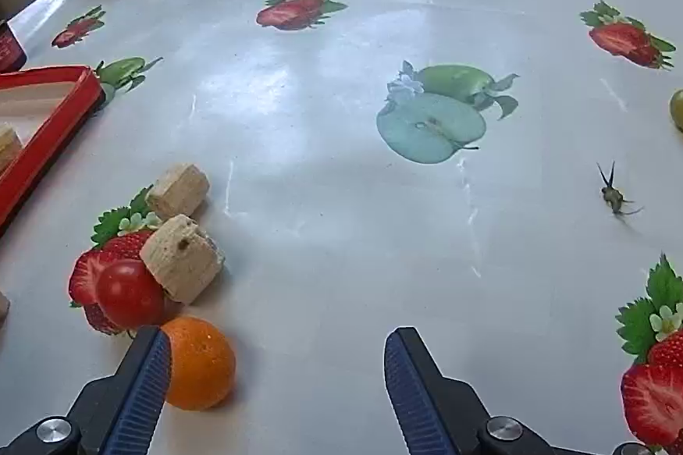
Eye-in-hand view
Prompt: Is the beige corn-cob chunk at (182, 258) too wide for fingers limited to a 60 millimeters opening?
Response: no

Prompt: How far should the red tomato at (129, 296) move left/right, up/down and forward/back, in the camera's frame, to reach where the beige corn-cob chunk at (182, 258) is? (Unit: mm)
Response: right by 23, up by 17, back by 1

